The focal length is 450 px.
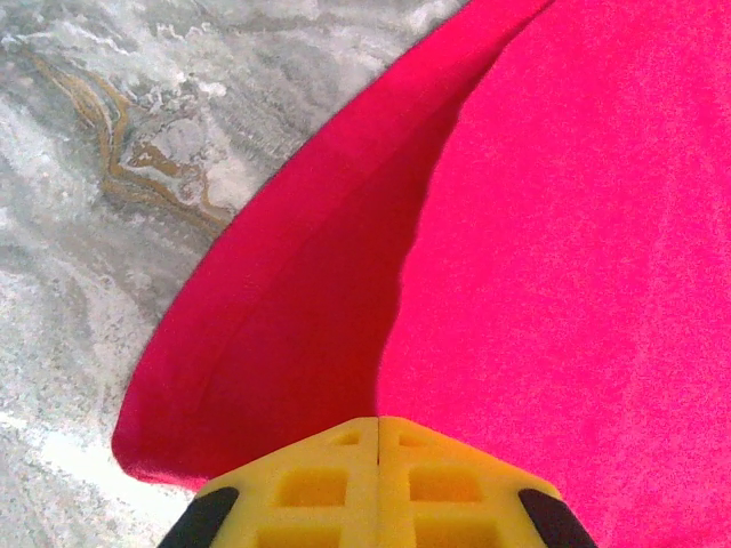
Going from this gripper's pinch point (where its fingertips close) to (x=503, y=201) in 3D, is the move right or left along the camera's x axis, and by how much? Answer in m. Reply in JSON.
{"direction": "right", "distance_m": 0.054}

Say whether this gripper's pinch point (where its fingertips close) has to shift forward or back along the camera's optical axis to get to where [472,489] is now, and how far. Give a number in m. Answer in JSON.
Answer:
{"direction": "back", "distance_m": 0.024}

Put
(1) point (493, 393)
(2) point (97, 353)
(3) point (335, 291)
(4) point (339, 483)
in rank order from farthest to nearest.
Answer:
(1) point (493, 393)
(3) point (335, 291)
(2) point (97, 353)
(4) point (339, 483)

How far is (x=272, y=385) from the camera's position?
16.3 centimetres

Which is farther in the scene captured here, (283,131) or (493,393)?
(493,393)

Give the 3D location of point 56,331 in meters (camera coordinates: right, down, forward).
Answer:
(-0.095, 0.017, 0.133)

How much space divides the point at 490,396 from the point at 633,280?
0.10 meters

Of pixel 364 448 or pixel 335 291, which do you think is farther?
pixel 335 291

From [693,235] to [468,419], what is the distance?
6.24 inches

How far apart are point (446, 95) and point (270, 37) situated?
2.60 inches

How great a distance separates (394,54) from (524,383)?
0.16 meters

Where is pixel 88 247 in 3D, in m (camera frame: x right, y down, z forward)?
(-0.084, -0.008, 0.131)

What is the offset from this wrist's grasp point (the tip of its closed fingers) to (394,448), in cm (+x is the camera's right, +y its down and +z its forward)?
(0.3, -0.6, -1.7)

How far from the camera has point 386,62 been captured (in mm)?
154

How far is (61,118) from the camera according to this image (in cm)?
12.1

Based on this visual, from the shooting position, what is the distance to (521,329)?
20.7cm

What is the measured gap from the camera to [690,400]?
0.27 m

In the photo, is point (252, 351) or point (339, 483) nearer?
point (339, 483)

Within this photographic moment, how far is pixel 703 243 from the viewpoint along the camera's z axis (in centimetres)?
24.1

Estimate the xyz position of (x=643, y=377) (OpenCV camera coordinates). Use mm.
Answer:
(152, 57, 247)

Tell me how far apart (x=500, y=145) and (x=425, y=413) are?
116 mm

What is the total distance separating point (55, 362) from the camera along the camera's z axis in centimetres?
13.5

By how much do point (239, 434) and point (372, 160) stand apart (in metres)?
0.11

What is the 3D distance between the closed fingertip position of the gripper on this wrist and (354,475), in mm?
26

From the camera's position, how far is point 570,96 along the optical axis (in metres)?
0.19

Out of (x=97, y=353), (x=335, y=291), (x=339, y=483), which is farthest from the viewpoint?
(x=335, y=291)

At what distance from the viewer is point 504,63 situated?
6.75 inches
